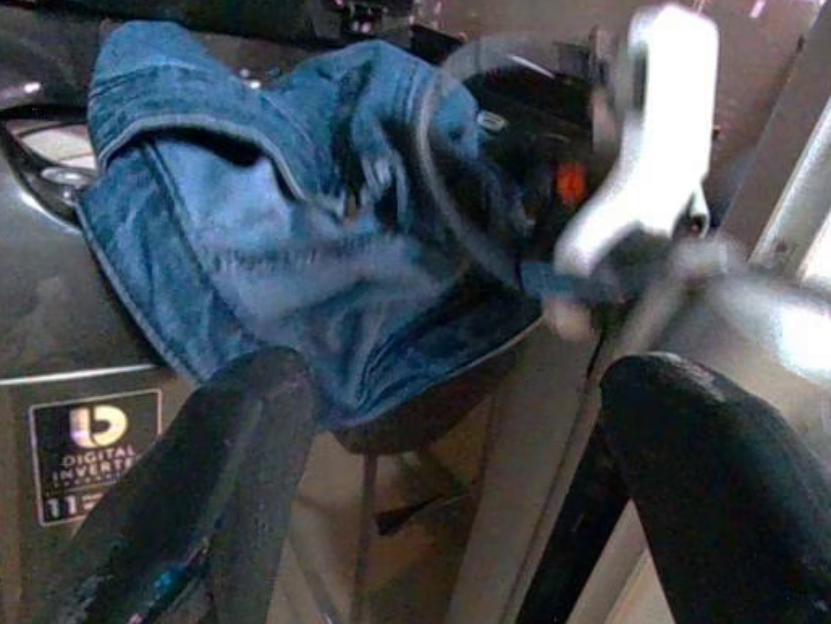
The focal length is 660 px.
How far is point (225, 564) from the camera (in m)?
0.066
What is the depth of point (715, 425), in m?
0.075
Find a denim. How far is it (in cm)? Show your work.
Location: (317, 222)
Opposite edges: (112, 281), (408, 151)
Apparent size = sqrt((408 - 112)^2 + (281 - 151)^2) = 323 px
Physical size ≈ 13.5 cm
Distance from the camera = focal length * physical size / apparent size = 660 * 13.5 / 323 = 27.6 cm
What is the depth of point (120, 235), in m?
0.234
